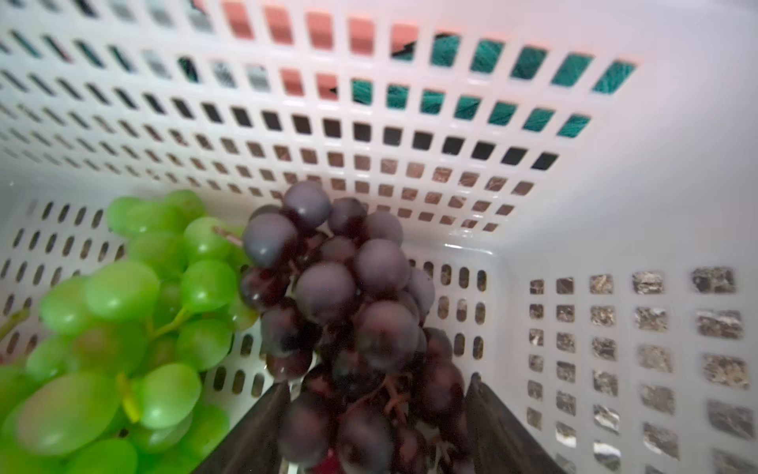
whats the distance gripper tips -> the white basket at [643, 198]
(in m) 0.103 meters
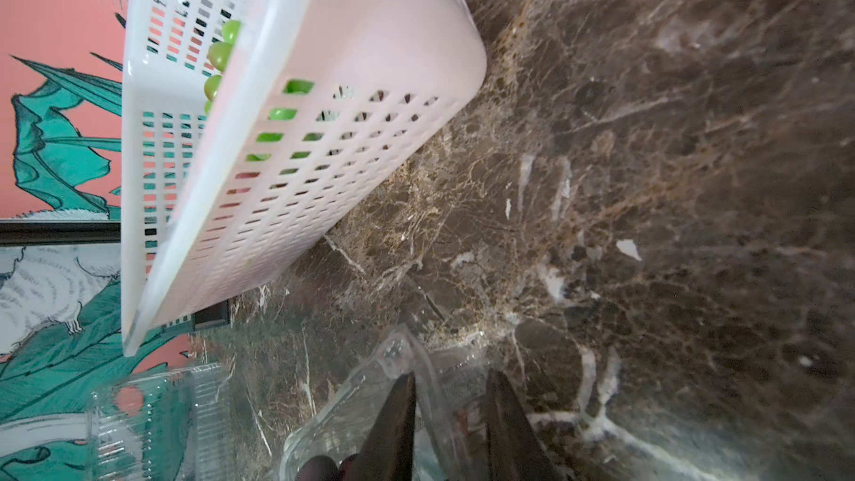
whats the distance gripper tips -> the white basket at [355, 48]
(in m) 0.092 meters
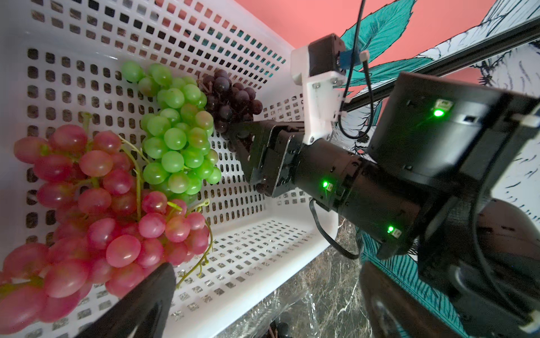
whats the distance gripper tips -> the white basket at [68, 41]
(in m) 0.246 meters
